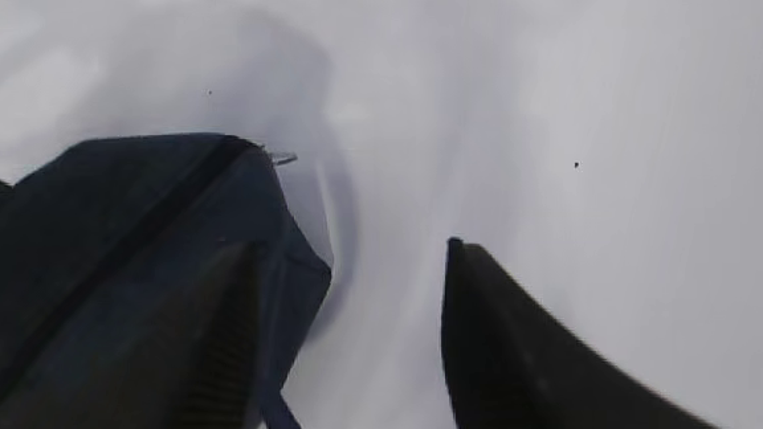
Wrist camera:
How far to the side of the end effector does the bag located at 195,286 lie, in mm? The left/right displacement of the bag located at 195,286 relative to the tool tip is 24mm left.
